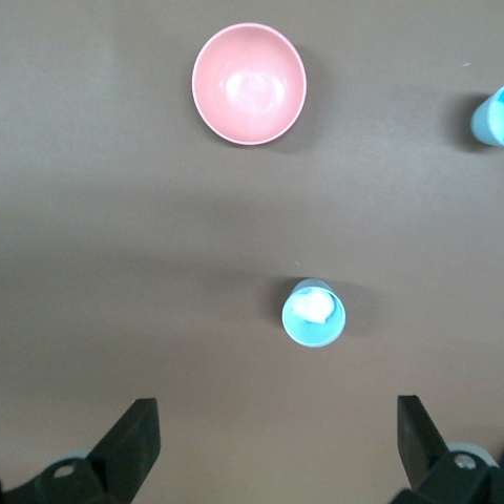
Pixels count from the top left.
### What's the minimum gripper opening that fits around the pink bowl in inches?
5.2 inches

